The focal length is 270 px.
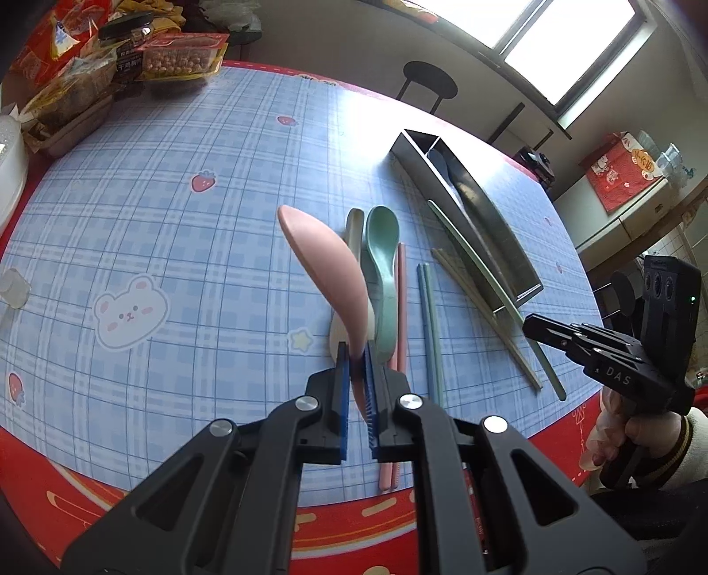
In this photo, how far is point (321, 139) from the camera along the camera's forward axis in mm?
319

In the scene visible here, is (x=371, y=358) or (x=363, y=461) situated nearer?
(x=371, y=358)

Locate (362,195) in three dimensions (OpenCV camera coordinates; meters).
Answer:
(0.009, -0.100, 0.295)

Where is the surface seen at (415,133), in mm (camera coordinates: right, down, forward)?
(92, -225, 355)

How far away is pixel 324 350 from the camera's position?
20.1cm

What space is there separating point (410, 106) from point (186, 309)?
586mm

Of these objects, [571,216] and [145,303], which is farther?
[571,216]

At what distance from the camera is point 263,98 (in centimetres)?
32.2

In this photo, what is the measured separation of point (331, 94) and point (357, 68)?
2.712ft

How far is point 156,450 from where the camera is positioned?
0.389 feet

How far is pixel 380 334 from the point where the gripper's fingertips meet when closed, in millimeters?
81

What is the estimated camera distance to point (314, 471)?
15.5 centimetres

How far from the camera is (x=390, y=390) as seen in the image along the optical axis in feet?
0.280

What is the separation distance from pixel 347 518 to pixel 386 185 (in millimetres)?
345

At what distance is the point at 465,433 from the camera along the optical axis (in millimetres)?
68

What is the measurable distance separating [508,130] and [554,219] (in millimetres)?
1077

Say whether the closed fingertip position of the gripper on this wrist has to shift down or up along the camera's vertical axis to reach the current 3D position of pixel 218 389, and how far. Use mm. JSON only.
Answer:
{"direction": "down", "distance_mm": 36}

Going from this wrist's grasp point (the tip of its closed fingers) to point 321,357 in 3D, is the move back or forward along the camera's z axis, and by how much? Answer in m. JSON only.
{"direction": "forward", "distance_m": 0.067}

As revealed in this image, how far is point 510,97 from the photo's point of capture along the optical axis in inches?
40.88

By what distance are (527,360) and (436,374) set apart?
162 mm

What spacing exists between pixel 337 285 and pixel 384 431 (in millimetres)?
50

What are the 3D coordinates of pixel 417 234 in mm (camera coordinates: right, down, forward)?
(71, -56, 301)

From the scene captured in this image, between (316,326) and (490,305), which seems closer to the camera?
(316,326)

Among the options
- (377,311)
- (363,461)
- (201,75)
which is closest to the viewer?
(363,461)

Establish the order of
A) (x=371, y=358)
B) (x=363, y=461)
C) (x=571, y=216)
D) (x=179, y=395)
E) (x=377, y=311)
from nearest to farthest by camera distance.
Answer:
(x=371, y=358) → (x=179, y=395) → (x=363, y=461) → (x=377, y=311) → (x=571, y=216)

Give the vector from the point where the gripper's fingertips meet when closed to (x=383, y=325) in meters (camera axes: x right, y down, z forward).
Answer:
(0.023, -0.003, 0.079)

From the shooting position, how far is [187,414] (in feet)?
0.460
